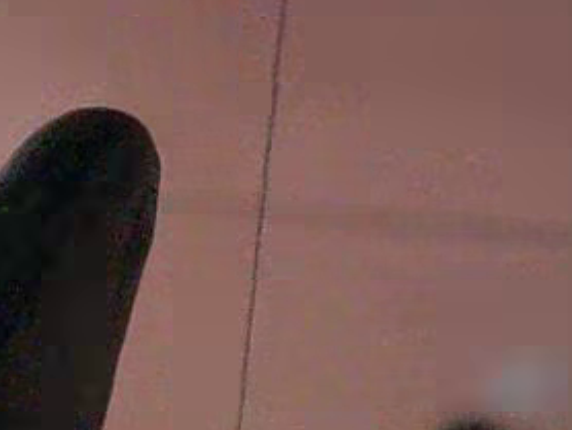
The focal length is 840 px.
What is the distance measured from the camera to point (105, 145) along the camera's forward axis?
91 mm

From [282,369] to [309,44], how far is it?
0.281 m

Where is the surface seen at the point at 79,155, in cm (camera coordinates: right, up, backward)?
(-2.1, 0.6, -8.8)

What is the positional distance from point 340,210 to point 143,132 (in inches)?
24.33

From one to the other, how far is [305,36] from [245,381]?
302mm

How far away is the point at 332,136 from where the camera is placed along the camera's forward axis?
0.724 m

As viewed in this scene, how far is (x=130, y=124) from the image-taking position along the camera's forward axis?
0.098 m

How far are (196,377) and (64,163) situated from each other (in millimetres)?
653

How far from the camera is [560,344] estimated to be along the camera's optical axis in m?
0.666

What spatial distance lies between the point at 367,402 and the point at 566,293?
0.184 meters

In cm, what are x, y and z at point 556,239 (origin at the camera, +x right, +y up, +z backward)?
(22.2, -2.1, -67.5)

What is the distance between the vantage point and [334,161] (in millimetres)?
720

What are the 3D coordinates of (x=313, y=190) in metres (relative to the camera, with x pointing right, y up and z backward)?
(0.024, 0.022, -0.720)

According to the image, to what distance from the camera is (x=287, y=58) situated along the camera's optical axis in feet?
2.436

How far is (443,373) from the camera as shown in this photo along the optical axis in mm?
682

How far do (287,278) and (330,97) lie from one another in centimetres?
16.0

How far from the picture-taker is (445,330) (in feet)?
2.249

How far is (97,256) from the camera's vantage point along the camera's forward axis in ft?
0.275
